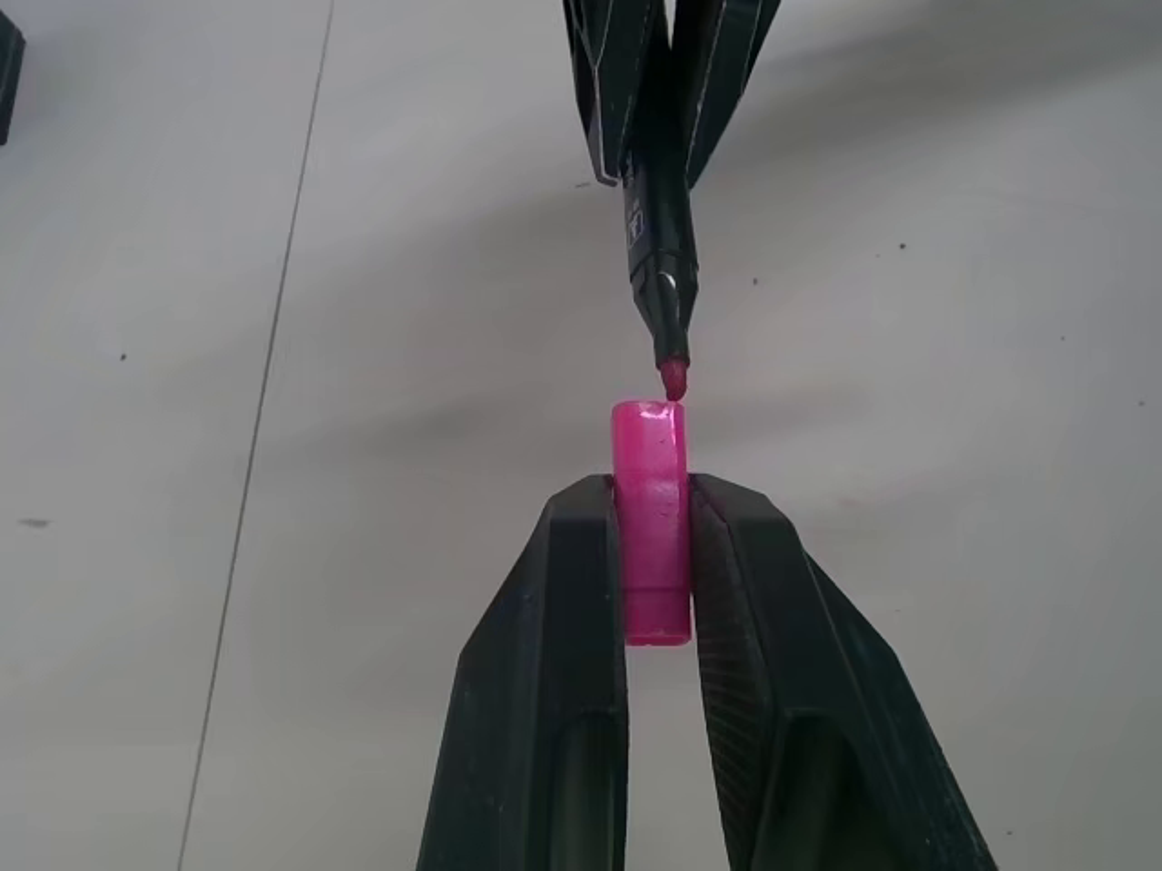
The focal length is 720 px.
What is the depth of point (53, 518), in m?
0.23
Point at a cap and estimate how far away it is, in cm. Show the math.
Location: (650, 519)
Edge pixels: (646, 402), (658, 645)
Apparent size = √((658 - 646)² + (645 - 402)²) = 243 px
True size ≈ 3.3 cm
Distance from the camera = focal length × true size / apparent size = 720 × 3.3 / 243 = 9.8 cm
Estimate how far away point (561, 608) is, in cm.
6.7
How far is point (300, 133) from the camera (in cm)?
29.4
